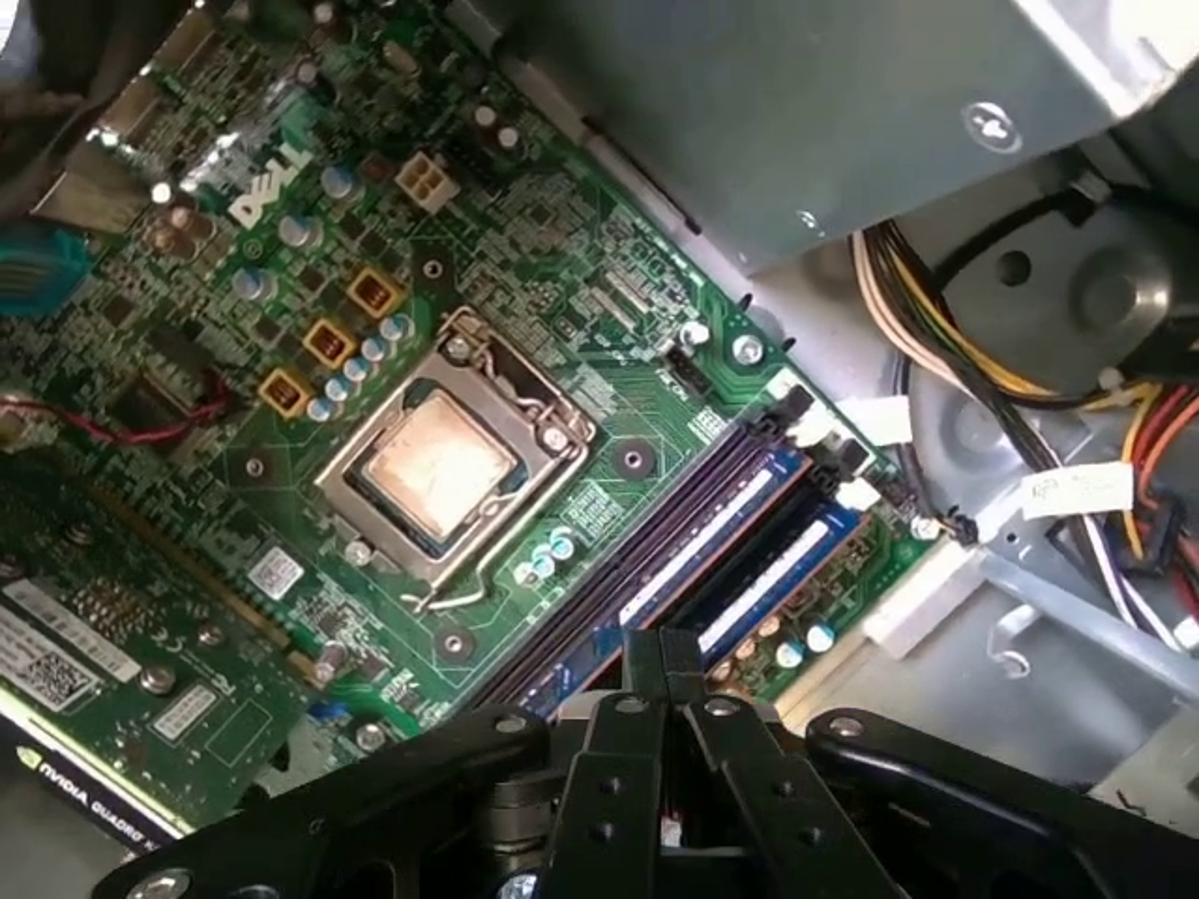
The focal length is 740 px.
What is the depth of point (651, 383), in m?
0.205
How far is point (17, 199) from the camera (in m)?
0.147
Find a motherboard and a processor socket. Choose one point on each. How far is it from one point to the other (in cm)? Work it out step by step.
Motherboard: pixel (394, 375), depth ≈ 20.0 cm
Processor socket: pixel (476, 439), depth ≈ 20.1 cm
Gap across the image ≈ 2.8 cm
Depth gap = 20.1 - 20.0 = 0.1 cm
Straight-line distance = √(gap across the image² + depth gap²) = √(2.8² + 0.1²) = 2.8 cm
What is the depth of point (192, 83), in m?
0.191
